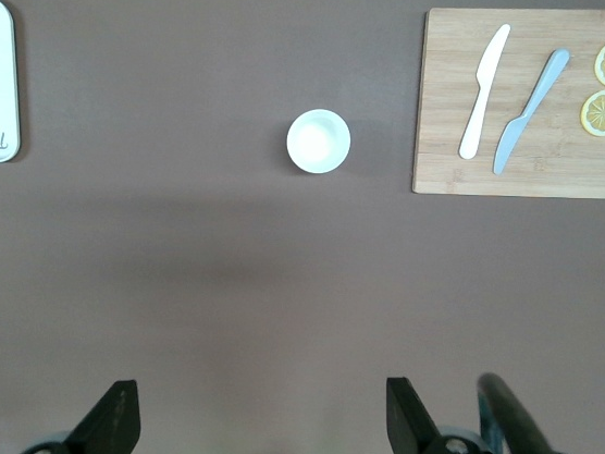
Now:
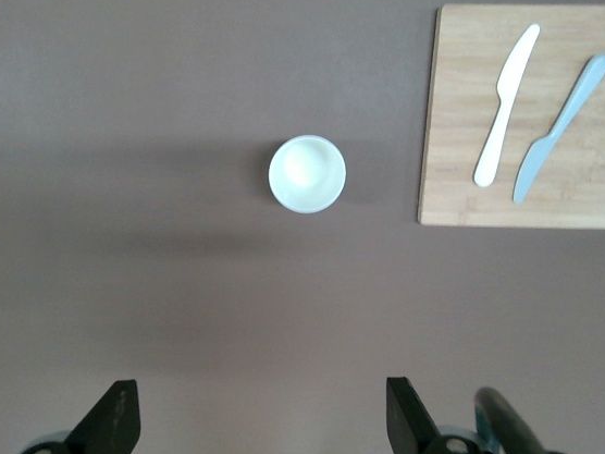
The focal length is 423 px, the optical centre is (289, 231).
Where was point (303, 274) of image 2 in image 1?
[313, 237]
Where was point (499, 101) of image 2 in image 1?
[479, 87]
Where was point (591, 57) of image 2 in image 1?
[554, 51]
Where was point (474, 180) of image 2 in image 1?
[460, 154]
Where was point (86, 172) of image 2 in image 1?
[131, 146]
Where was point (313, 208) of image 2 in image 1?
[323, 169]
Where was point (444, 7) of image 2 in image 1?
[431, 10]
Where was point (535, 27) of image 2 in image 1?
[507, 26]
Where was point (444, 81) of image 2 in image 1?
[432, 70]
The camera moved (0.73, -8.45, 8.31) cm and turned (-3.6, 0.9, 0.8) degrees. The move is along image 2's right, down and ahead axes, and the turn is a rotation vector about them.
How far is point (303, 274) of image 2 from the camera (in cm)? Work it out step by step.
Same point in image 1: (313, 237)
Lens distortion: small
Without the rotation = (313, 237) rotated by (3.6, -0.9, -0.8) degrees = (306, 210)
Shift in y = 210 - 274 = -64 px
Pixels from centre = 210 - 231 = -21 px
Depth = (focal length * move down - pixels from centre * move ahead) / shift = (423 * (-8.45) - (-21) * 8.31) / (-64) = (-3574.35 - (-174.51)) / (-64) = -3399.84 / (-64) = 53.1 cm
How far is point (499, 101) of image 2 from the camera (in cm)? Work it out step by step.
Same point in image 1: (479, 87)
Lens distortion: small
Without the rotation = (479, 87) rotated by (3.6, -0.9, -0.8) degrees = (473, 55)
Shift in y = 55 - 101 = -46 px
Pixels from centre = 55 - 231 = -176 px
Depth = (focal length * move down - pixels from centre * move ahead) / shift = (423 * (-8.45) - (-176) * 8.31) / (-46) = (-3574.35 - (-1462.56)) / (-46) = -2111.79 / (-46) = 45.9 cm
